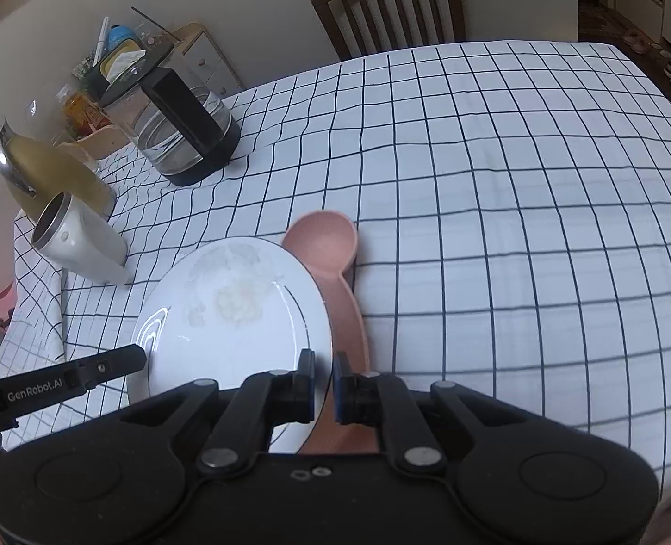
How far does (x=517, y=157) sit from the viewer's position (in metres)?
0.300

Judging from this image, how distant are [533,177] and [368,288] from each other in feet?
0.637

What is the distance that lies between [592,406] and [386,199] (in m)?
0.259

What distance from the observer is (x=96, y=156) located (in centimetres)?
65.6

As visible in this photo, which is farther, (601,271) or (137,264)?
(137,264)

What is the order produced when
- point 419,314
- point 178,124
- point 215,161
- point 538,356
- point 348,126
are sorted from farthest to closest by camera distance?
point 215,161, point 348,126, point 178,124, point 419,314, point 538,356

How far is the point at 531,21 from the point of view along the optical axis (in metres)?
0.782

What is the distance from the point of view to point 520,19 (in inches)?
31.08

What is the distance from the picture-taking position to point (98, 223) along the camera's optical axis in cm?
38.1

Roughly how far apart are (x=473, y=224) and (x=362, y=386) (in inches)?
8.99

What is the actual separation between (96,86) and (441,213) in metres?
0.996

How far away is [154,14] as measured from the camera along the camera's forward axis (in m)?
0.814

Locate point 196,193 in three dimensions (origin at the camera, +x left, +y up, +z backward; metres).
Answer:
(0.186, 0.107, -0.430)

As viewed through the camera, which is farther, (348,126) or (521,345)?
(348,126)

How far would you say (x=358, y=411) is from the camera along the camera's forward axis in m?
0.095

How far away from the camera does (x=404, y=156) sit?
34.5 cm

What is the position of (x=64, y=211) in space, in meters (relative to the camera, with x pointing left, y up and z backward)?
(0.337, 0.079, -0.328)

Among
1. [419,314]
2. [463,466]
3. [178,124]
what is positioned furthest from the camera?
[178,124]

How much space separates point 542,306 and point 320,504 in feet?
0.815

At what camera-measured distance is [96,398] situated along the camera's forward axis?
1.109 ft

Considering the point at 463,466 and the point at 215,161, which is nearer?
the point at 463,466

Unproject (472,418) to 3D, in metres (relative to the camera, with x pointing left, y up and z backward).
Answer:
(-0.032, -0.033, -0.070)

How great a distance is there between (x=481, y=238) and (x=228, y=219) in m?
0.276
